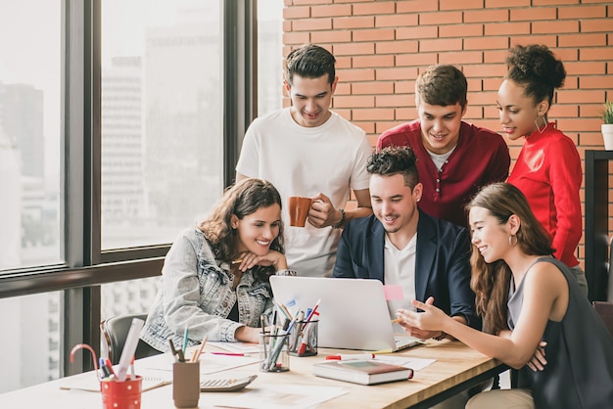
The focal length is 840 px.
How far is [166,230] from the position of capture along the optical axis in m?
4.74

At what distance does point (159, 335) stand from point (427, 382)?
44.6 inches

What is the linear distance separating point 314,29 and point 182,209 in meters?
1.50

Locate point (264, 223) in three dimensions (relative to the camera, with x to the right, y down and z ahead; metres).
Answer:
(-0.16, 0.07, 3.20)

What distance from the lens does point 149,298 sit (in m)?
4.55

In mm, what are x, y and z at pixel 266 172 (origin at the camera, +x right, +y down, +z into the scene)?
(-172, -138, 3648)

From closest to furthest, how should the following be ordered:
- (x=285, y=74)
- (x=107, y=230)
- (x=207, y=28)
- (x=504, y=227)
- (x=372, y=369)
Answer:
(x=372, y=369), (x=504, y=227), (x=285, y=74), (x=107, y=230), (x=207, y=28)

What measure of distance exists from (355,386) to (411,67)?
10.5 ft

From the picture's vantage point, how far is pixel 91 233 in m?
3.95

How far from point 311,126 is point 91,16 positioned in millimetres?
1233

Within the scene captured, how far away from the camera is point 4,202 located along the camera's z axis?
3.61m

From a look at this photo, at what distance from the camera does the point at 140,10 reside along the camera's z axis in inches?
176

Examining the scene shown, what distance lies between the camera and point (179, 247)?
3084 millimetres

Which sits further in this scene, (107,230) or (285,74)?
(107,230)

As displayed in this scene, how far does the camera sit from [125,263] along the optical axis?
165 inches

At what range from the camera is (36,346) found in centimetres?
380

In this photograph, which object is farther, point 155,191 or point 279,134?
point 155,191

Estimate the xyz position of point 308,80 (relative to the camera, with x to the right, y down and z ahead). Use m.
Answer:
(0.01, -0.50, 3.40)

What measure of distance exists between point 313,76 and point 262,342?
1.27 meters

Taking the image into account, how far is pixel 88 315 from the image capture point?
397cm

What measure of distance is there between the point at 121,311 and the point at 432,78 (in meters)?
2.04

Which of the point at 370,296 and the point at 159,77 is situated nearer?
the point at 370,296

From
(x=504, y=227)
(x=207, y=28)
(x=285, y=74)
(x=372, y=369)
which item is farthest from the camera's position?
(x=207, y=28)
